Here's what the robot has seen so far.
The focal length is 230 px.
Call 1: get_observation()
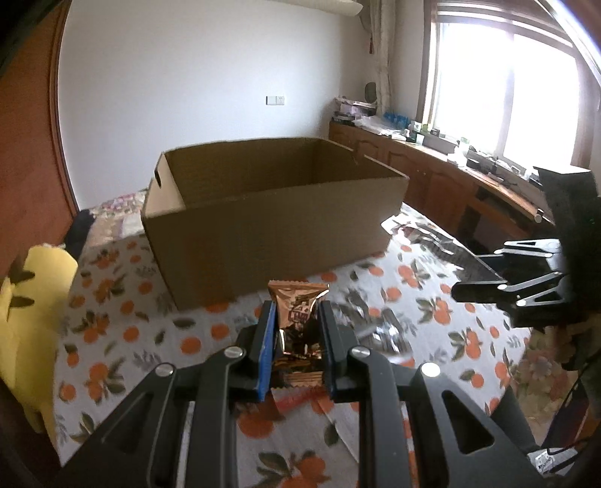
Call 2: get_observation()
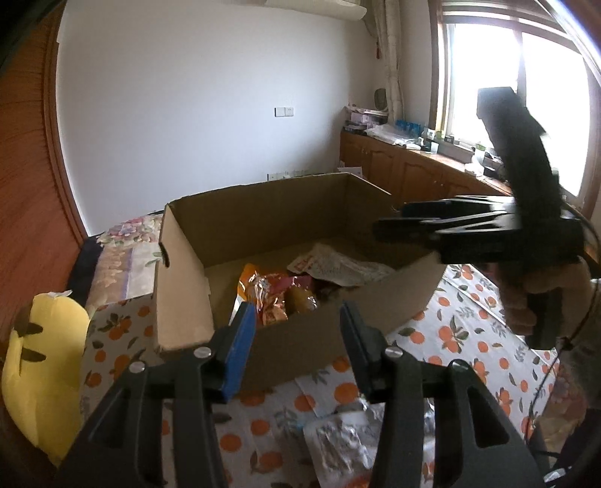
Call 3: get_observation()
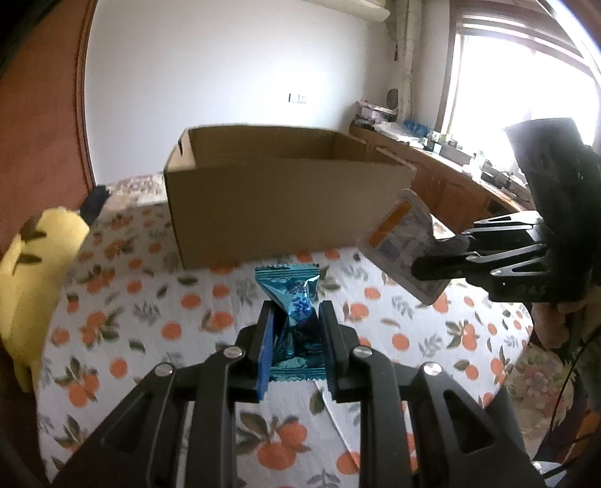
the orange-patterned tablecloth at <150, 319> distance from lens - 18.5 centimeters
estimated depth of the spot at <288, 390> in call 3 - 15.8 centimeters
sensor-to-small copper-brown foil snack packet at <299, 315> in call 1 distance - 11.8 centimeters
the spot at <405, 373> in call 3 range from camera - 6.9 centimeters
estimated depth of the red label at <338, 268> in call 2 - 33.2 centimeters
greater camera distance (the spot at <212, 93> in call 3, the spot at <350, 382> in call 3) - the spot at <212, 93> in call 3
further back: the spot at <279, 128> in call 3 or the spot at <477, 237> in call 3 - the spot at <279, 128> in call 3
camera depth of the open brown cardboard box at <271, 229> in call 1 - 21.4 centimeters
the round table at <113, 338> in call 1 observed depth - 17.9 centimeters
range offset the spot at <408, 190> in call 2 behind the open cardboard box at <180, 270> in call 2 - 132.0 centimeters
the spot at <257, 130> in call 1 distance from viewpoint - 184.0 centimeters
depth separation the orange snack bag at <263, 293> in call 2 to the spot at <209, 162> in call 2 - 141.5 centimeters
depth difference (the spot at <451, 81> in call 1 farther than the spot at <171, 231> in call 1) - 107.3 centimeters
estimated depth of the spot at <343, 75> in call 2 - 170.3 centimeters
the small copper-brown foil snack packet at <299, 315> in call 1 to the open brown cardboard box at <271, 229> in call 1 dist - 11.3 centimeters
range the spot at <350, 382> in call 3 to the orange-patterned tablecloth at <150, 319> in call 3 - 20.2 centimeters
